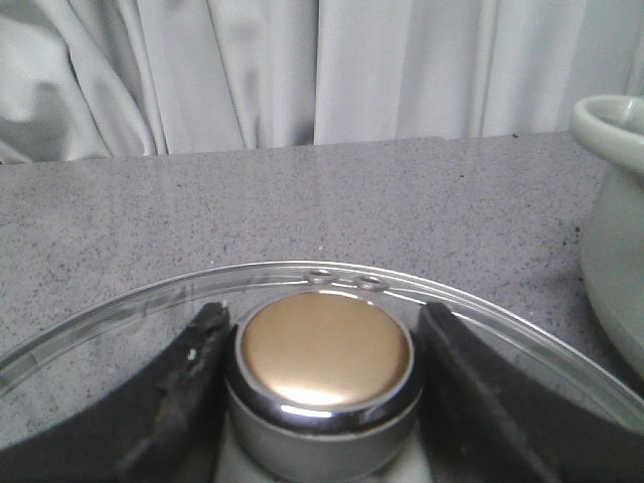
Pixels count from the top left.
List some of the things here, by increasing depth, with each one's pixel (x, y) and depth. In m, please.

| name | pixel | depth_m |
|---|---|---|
| clear glass bowl | [54, 375] | 0.244 |
| white curtain | [79, 78] | 0.469 |

